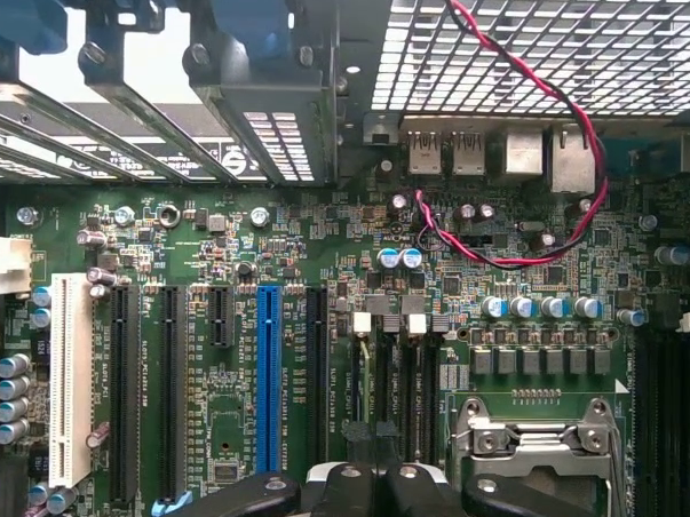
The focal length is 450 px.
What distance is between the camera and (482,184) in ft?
0.644

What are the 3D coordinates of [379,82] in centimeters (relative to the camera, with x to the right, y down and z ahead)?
(1.0, -5.3, 13.6)

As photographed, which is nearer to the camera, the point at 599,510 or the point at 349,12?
the point at 349,12

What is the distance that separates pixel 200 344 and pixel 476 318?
0.121m

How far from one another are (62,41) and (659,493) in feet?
0.861

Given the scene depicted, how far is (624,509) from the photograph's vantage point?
0.192 m

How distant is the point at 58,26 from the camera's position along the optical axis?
0.082m

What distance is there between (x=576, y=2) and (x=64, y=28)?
0.328 feet

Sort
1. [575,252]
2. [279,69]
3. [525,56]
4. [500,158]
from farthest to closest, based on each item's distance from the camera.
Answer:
[575,252] → [500,158] → [525,56] → [279,69]

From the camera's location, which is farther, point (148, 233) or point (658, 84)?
point (148, 233)

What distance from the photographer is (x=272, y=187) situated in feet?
0.645

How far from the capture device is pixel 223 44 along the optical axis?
0.086m

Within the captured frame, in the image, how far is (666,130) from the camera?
17.2 cm

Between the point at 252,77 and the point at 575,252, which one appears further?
the point at 575,252

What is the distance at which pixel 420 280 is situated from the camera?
0.196 m

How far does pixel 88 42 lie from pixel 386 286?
13.9 centimetres

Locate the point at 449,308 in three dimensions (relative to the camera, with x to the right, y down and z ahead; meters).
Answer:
(0.045, 0.022, 0.196)

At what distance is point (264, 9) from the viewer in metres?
0.076

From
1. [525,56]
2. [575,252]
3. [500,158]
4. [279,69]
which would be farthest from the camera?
[575,252]

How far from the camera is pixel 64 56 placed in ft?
0.286

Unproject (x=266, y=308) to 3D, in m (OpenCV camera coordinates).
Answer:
(-0.033, 0.021, 0.187)

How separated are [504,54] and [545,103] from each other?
72mm

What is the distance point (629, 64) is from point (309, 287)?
13.0 centimetres
